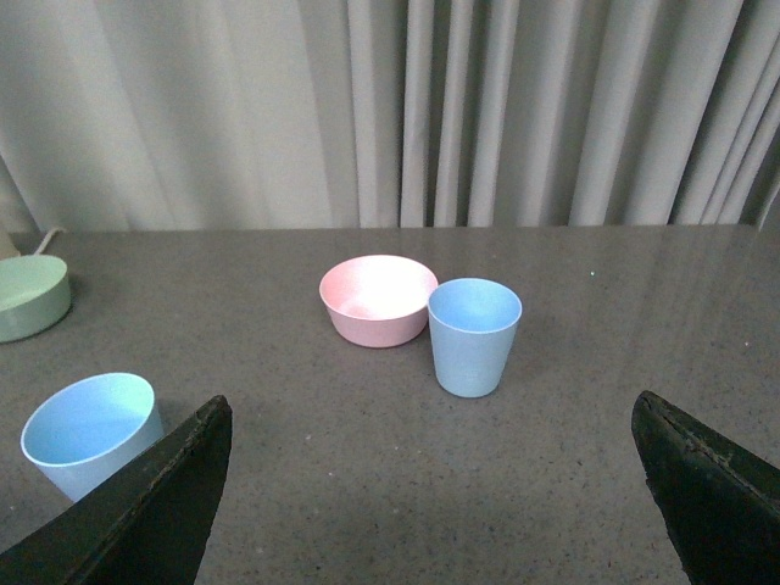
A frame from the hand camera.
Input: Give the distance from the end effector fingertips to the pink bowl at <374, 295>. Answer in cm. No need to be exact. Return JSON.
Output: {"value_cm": 45}
